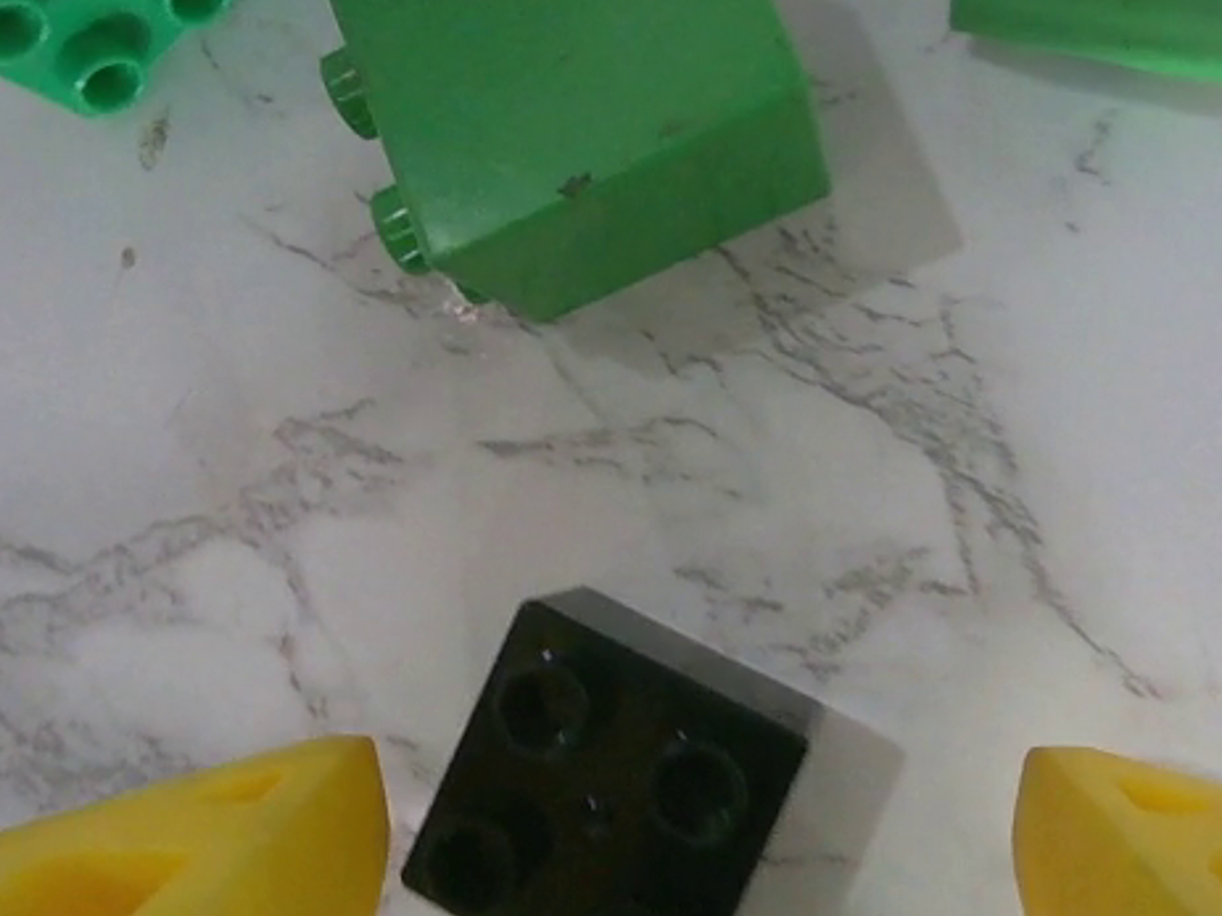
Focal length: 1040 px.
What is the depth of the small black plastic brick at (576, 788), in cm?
10.1
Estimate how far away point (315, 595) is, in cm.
12.8
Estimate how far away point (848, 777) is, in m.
0.11
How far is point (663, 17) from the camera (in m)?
0.09
